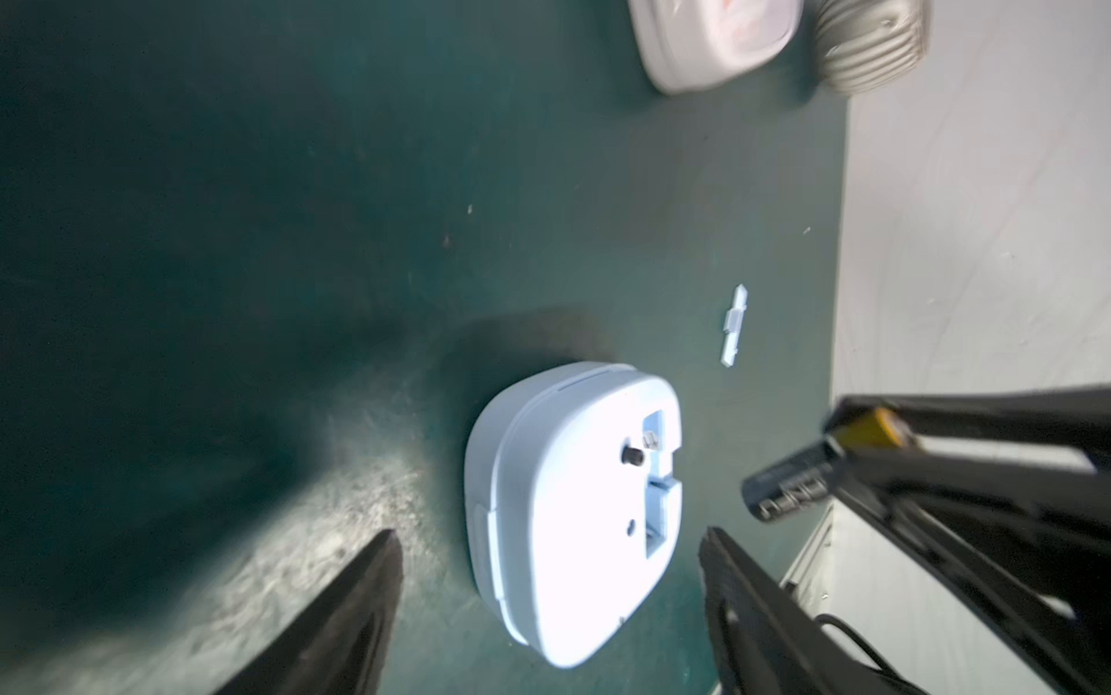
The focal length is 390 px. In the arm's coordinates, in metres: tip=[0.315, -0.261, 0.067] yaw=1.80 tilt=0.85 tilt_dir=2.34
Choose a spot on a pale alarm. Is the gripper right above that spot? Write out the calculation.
Pale alarm: at (565, 518)
Spot straight below the gripper: (443, 486)
Offset right in the picture ≈ 0.022 m
Offset up in the picture ≈ -0.005 m
Picture right, in the arm's axes = (cos(yaw), sin(yaw)) = (cos(1.80), sin(1.80)) = (-0.227, 0.974)
Picture up, in the arm's axes = (-sin(yaw), cos(yaw)) = (-0.974, -0.227)
Move = offset right × picture right + offset up × picture up = 0.022 × (-0.227, 0.974) + (-0.005) × (-0.974, -0.227) = (0.000, 0.023) m
New position = tip + move = (0.315, -0.261) + (0.000, 0.023) = (0.315, -0.238) m
Distance to move = √(0.000² + 0.023²) = 0.023 m
Lined up (within 0.02 m)? 0.023 ≥ 0.02, so no
